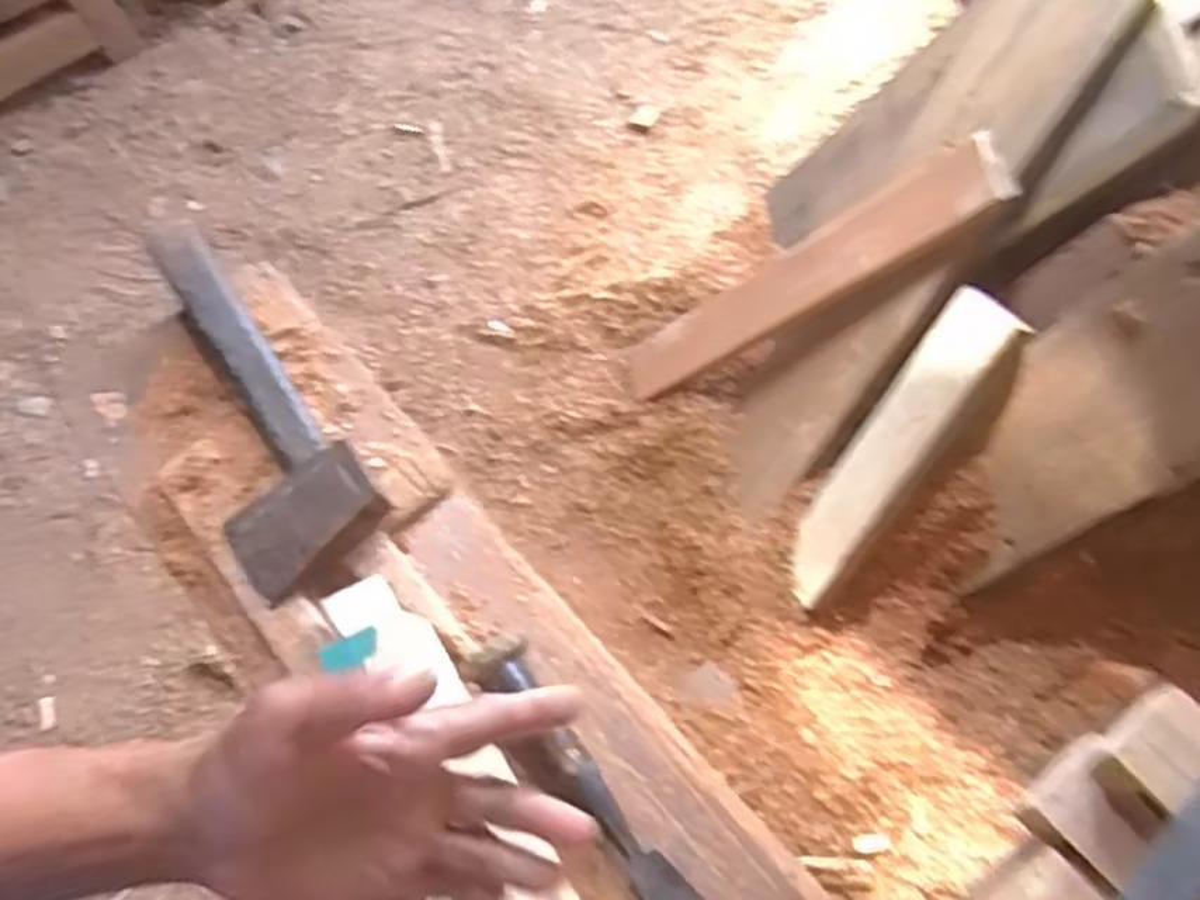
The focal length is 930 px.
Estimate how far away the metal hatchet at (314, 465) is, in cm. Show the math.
Opposite edges: (147, 242), (354, 547)
Real span ≈ 27.8 cm
Span in pixels = √((354 − 147)² + (547 − 242)²) = 369 px
Depth = focal length × real span ÷ span in pixels = 930 × 27.8 ÷ 369 = 70.1 cm
